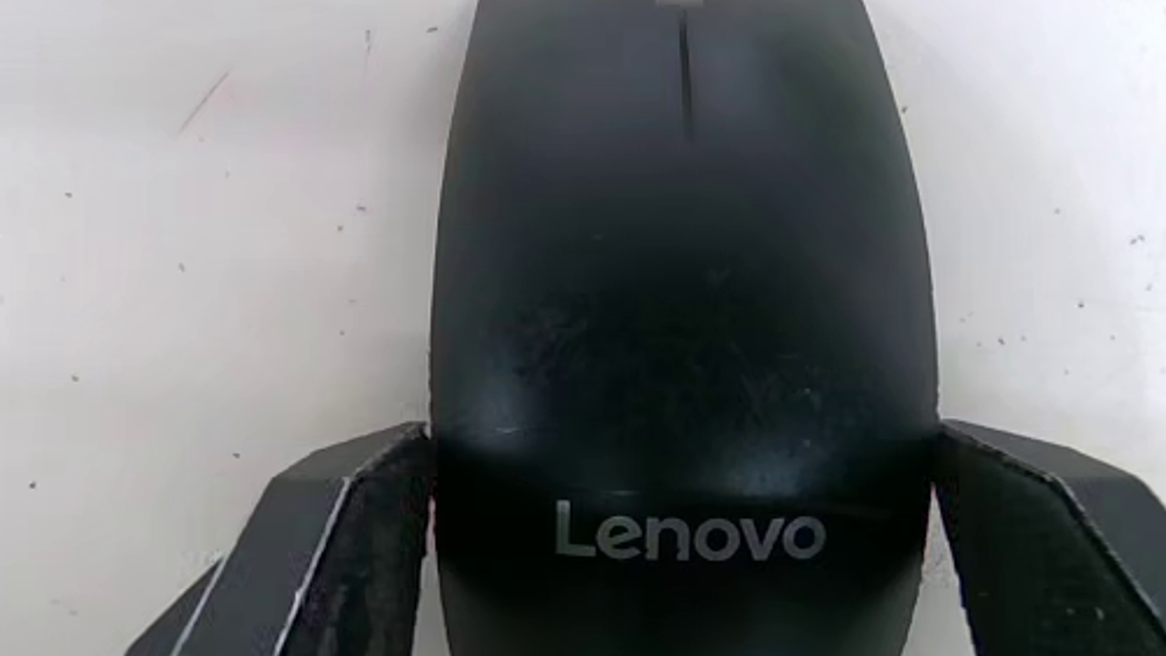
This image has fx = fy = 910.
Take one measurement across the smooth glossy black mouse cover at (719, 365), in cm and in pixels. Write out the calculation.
Real size ≈ 5.6 cm
Edge pixels: (431, 374), (933, 359)
Size in pixels = sqrt((933 - 431)^2 + (374 - 359)^2) = 502 px
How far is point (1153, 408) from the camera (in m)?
0.118
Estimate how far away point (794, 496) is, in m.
0.089
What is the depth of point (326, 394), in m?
0.117
